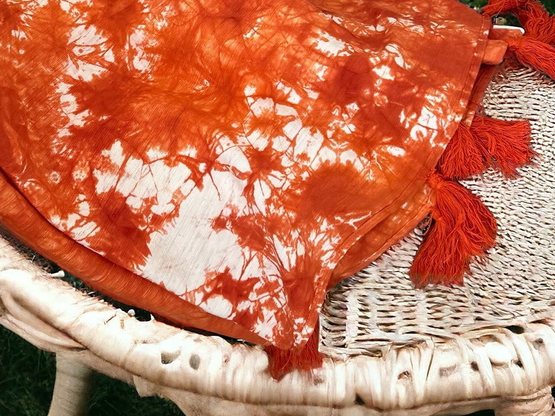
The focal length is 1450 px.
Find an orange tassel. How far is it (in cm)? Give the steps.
Position in the image: (452, 234)
Edge pixels: (435, 282), (467, 190)
Span in pixels = sqrt((467 - 435)^2 + (282 - 190)^2) = 97 px
Real span: about 8.0 cm
Depth = focal length * real span / span in pixels = 1450 * 8.0 / 97 = 119.6 cm
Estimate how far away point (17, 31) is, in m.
1.309
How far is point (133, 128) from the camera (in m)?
1.236
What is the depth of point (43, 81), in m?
1.282
